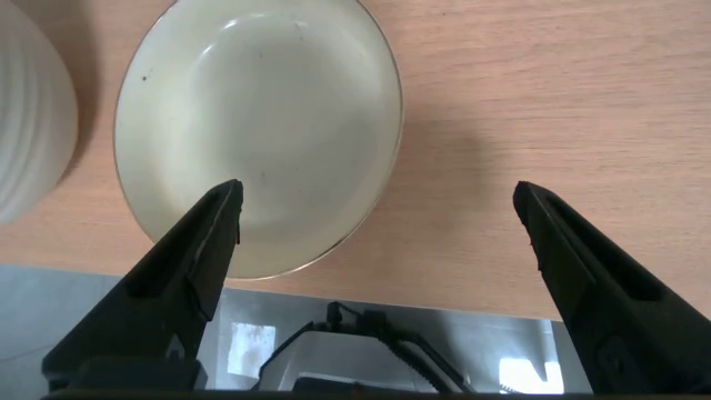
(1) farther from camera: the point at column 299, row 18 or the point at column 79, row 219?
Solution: Between the point at column 299, row 18 and the point at column 79, row 219, the more distant from the lens is the point at column 79, row 219.
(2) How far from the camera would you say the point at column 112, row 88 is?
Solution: The depth of the point at column 112, row 88 is 8.5 inches.
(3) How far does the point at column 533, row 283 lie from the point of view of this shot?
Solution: The camera is separated from the point at column 533, row 283 by 6.0 inches.
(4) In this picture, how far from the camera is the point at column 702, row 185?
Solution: From the viewpoint of this photo, the point at column 702, row 185 is 5.7 inches away.
